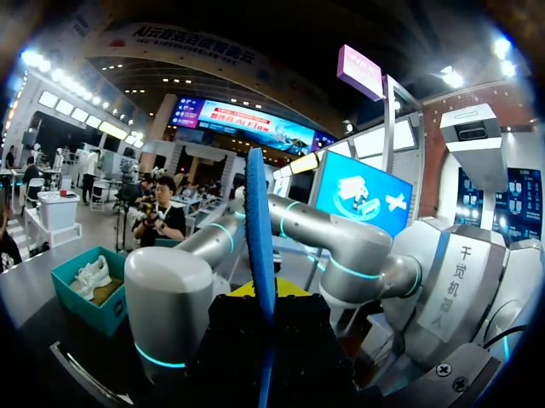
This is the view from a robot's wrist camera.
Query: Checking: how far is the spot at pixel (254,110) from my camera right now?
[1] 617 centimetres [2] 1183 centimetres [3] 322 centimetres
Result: 1
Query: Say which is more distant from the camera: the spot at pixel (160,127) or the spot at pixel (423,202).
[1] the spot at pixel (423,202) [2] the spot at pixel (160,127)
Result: 2
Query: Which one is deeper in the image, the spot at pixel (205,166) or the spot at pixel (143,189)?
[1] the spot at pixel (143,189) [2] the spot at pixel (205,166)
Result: 2
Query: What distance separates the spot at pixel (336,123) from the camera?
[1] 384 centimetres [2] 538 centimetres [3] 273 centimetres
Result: 2
